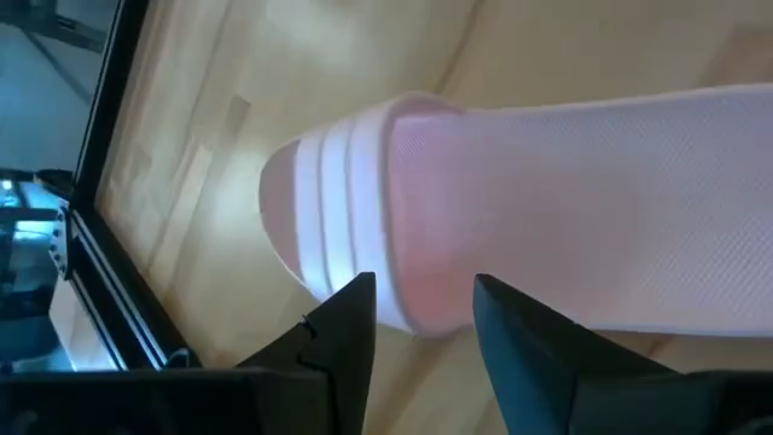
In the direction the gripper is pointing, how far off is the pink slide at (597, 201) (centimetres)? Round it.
5 cm
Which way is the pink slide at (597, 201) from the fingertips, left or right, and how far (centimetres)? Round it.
right by 7 cm
